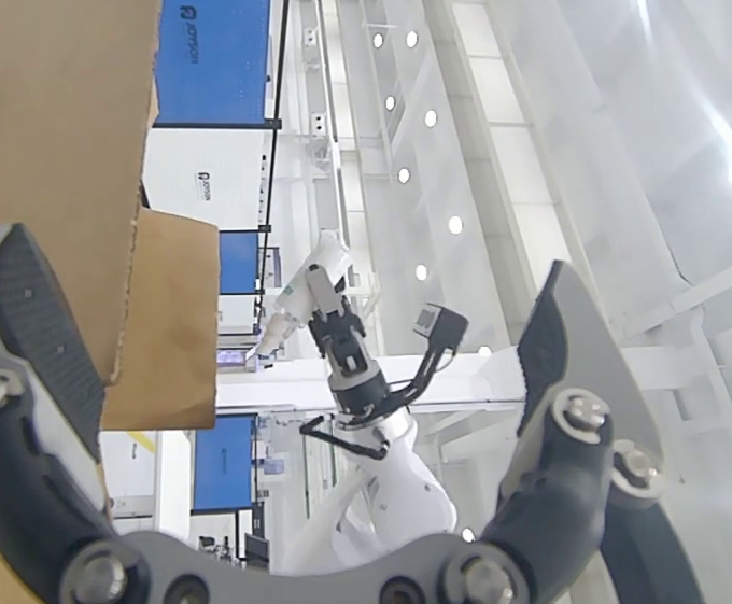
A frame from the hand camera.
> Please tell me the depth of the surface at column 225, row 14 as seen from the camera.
246.3cm
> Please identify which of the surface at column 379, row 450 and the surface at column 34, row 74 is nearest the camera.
the surface at column 34, row 74
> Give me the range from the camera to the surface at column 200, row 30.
253.3cm
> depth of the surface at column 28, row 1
20.9cm
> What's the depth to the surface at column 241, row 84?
293.4cm
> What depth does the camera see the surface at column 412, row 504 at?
51.0cm
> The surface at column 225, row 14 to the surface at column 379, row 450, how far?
264.7cm
